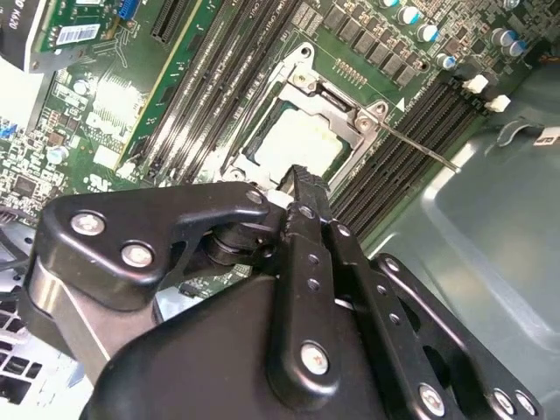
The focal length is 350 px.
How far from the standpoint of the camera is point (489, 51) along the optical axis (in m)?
0.195

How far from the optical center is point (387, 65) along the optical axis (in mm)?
189

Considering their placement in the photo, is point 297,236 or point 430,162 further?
point 430,162

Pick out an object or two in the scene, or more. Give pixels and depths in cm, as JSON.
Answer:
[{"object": "thin lever", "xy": [418, 144], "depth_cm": 22.0}, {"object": "cpu cover", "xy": [337, 98], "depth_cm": 19.9}]

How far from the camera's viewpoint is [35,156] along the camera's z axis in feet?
0.676

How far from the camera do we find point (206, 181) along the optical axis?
22.2cm

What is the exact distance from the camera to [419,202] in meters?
0.236

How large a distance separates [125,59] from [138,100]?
0.072 ft

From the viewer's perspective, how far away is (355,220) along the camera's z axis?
24.4cm

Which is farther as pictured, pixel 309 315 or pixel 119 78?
pixel 119 78

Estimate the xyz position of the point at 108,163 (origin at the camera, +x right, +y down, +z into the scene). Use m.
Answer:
(-0.104, -0.028, 0.212)

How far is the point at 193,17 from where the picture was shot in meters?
0.150

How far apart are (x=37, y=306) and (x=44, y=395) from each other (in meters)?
0.199

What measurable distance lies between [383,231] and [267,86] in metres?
0.131

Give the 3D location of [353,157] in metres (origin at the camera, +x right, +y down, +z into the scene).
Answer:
(0.048, -0.032, 0.220)

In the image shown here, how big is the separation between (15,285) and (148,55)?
0.205m

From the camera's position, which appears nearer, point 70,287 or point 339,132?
point 70,287

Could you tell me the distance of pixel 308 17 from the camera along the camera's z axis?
7.08 inches
